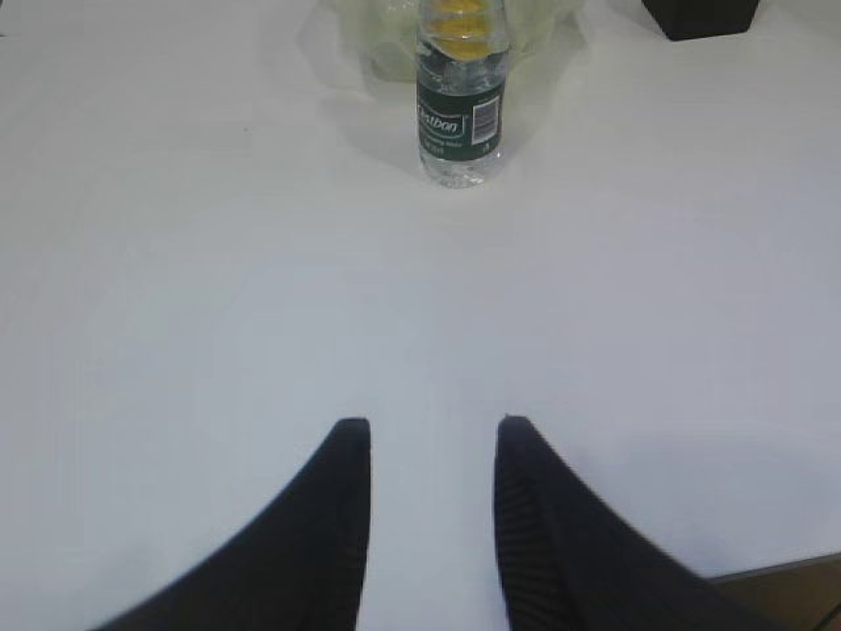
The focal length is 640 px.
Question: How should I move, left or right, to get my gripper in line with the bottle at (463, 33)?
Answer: Right.

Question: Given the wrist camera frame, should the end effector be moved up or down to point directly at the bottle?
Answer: Up.

